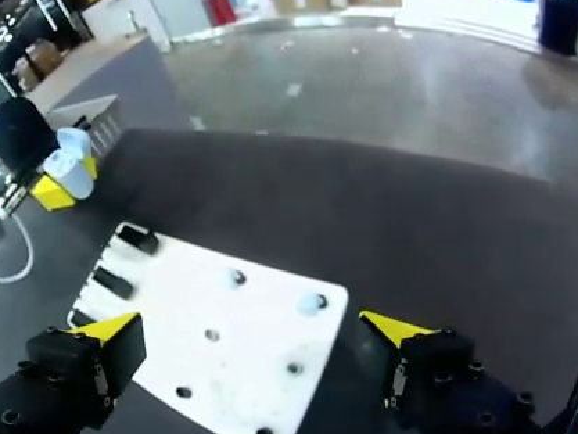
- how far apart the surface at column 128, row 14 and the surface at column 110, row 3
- Roughly 0.55 metres.
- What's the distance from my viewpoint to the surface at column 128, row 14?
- Roughly 3.26 metres.
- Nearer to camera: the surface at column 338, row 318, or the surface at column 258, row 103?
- The surface at column 338, row 318.
